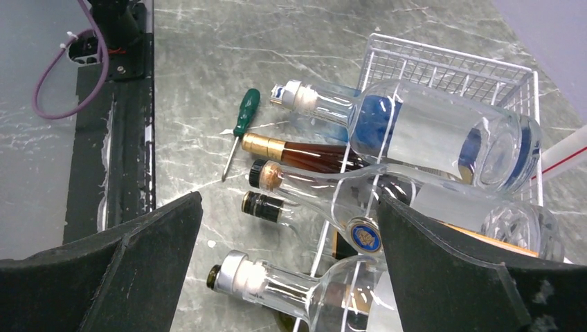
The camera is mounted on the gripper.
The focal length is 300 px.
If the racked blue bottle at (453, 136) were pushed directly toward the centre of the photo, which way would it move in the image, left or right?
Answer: left
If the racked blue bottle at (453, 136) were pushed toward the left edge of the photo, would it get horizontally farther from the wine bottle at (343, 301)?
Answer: no
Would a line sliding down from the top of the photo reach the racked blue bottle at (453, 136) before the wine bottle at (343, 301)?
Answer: yes
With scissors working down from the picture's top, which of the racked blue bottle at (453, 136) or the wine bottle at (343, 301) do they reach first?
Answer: the racked blue bottle
